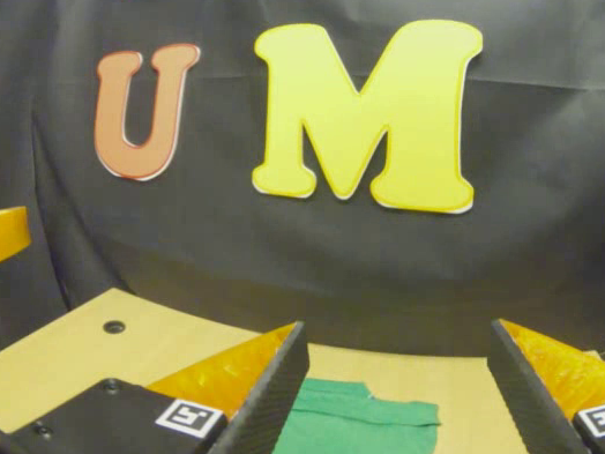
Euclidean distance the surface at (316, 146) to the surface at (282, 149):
1.9 in
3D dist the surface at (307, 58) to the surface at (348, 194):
7.9 in
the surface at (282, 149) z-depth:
18.4 in
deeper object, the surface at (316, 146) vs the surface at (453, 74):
the surface at (316, 146)
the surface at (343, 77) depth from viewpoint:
16.0 in
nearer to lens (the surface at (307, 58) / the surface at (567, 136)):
the surface at (567, 136)
